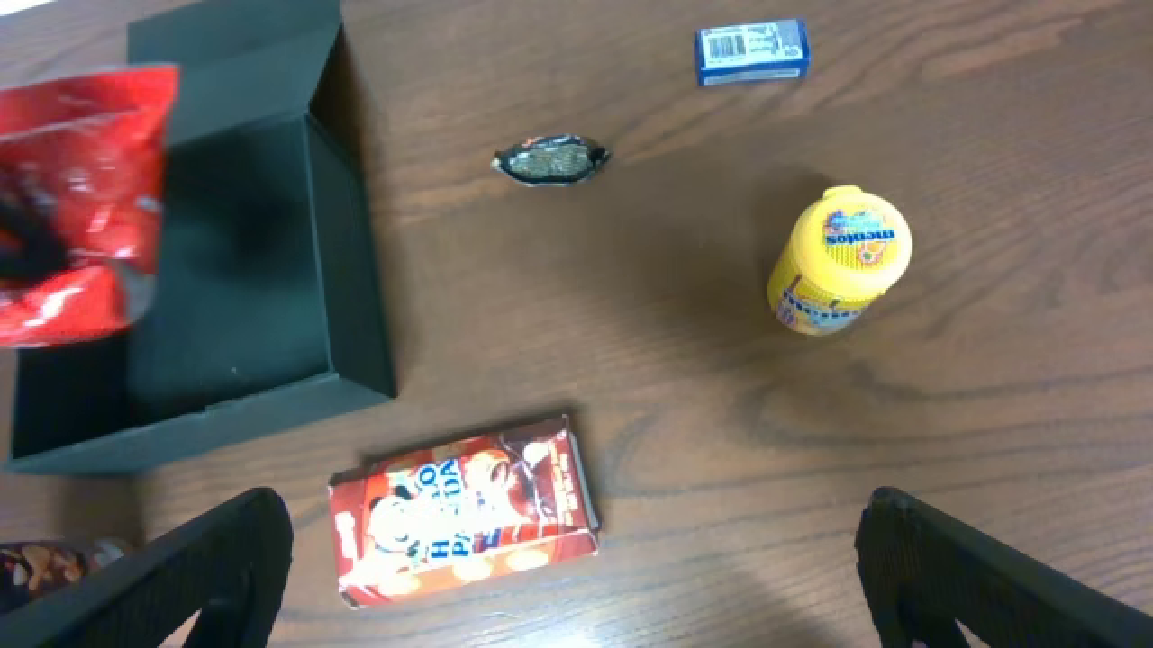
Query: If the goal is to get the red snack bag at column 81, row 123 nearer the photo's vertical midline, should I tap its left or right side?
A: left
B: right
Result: A: left
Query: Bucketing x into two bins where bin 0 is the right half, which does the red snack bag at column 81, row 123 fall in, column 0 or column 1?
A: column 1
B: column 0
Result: A: column 1
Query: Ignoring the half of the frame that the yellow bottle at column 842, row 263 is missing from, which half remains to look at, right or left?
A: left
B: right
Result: B: right
